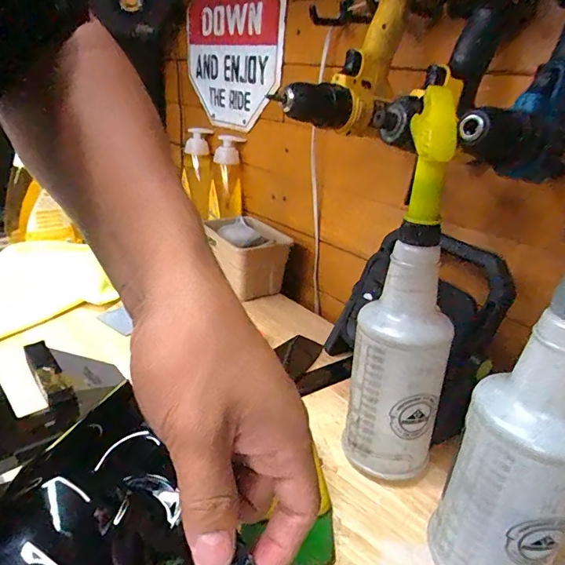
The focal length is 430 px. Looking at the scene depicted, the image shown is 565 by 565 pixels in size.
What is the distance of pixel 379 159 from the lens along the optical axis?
0.61 m

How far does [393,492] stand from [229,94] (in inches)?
29.25

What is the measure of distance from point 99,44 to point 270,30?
0.54 meters

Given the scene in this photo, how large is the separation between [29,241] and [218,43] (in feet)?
1.65

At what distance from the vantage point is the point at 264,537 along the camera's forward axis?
0.20 metres

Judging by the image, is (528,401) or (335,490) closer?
(528,401)

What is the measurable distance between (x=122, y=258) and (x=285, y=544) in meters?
0.15

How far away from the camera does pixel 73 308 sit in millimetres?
664

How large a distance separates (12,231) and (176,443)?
740 millimetres

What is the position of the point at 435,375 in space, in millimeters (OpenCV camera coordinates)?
(130, 79, 369)

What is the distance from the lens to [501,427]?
278mm

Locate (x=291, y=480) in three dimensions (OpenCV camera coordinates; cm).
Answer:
(0.4, 8.7, 19.0)

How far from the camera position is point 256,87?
788 mm

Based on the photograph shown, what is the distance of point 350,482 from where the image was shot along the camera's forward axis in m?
0.42

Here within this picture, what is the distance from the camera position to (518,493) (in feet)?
0.91

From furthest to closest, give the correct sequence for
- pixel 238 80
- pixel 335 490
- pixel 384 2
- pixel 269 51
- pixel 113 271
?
pixel 238 80, pixel 269 51, pixel 384 2, pixel 335 490, pixel 113 271

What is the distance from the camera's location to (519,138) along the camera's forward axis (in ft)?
1.03

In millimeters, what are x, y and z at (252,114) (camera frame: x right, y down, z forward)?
(-56, -312, 808)

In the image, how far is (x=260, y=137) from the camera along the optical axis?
2.632 ft

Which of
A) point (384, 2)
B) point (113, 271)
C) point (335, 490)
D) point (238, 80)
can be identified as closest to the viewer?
point (113, 271)

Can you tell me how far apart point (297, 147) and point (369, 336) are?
45.0 cm

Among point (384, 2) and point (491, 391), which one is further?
point (384, 2)

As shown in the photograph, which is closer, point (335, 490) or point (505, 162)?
point (505, 162)
